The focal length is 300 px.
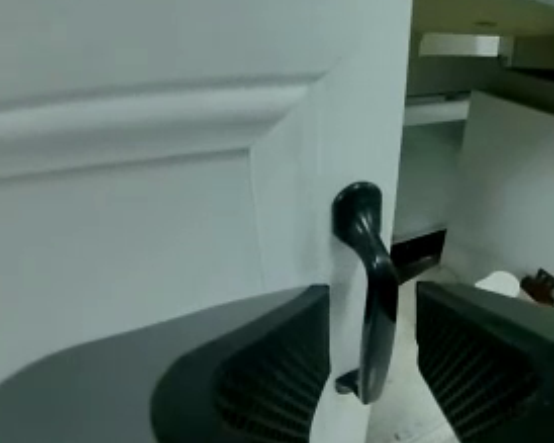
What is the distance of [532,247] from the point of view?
1.048 ft

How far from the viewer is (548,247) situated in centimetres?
29.2

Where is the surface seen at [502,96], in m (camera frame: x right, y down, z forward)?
(0.319, -0.171, 0.331)

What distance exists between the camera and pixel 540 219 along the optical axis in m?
0.29

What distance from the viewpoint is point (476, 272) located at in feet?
1.49

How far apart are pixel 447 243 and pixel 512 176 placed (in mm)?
222

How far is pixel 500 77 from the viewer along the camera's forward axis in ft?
1.08

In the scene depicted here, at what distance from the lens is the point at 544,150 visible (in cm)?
26.2

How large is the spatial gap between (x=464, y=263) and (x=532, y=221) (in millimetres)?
191

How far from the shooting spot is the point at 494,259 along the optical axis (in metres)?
0.40

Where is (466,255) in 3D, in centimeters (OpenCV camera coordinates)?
(32.3, 7.5, 47.6)

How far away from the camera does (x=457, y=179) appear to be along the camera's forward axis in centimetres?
44.6

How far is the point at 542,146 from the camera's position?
0.26m

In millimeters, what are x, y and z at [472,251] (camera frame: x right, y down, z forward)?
(322, 67, 456)

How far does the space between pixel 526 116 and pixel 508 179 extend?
0.313 feet
